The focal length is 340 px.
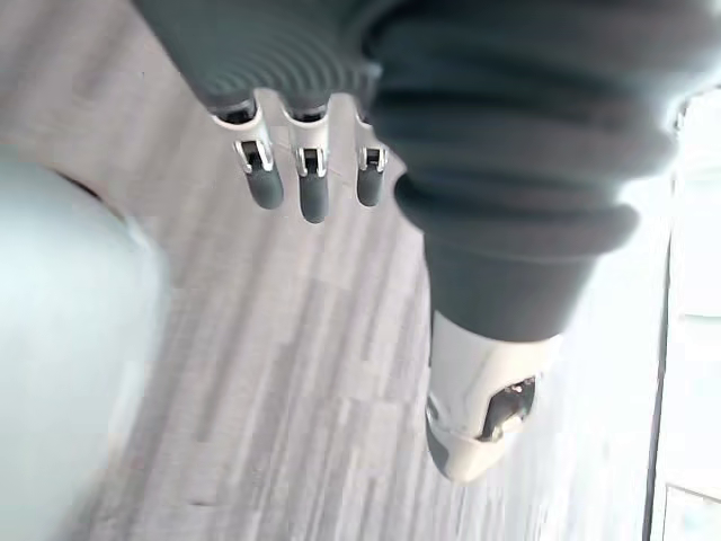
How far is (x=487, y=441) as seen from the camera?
0.10 m

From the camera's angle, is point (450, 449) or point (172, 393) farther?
point (172, 393)

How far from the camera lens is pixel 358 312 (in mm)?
742

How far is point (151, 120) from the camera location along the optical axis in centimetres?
49.4

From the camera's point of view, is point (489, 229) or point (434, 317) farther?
point (434, 317)

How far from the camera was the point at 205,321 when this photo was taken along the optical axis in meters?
0.55

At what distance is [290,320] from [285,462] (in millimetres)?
268

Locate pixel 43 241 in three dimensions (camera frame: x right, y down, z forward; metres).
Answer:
(-0.176, -0.020, 0.184)

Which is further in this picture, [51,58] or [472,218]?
[51,58]

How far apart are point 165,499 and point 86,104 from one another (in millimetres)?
572

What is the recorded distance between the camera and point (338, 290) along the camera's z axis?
2.317 ft

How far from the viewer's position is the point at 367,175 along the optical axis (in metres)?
0.17

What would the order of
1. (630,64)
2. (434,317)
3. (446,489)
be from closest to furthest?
(630,64)
(434,317)
(446,489)

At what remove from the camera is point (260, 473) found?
609mm

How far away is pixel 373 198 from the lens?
18.5cm

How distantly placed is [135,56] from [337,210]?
1.260 feet

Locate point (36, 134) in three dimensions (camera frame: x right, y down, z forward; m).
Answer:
(-0.413, -0.179, 0.419)

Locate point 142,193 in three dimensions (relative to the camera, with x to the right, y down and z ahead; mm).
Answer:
(-324, -123, 489)

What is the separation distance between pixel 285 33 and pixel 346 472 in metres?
0.81

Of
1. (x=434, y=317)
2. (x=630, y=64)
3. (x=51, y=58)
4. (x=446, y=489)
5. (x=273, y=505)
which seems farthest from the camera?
(x=446, y=489)

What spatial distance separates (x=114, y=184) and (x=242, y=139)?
0.45 metres

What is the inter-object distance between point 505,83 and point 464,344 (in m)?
0.06

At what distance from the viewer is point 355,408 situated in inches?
29.18
